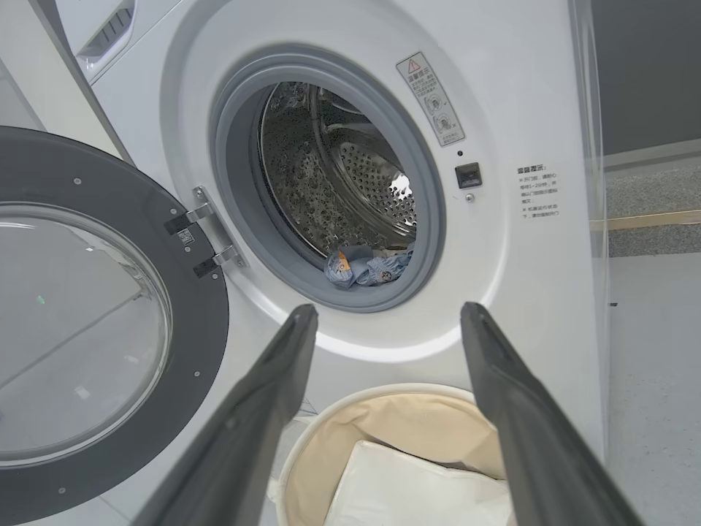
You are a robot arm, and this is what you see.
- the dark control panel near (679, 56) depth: No dark control panel in view.
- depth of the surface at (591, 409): 0.403 metres.
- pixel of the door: (48, 329)
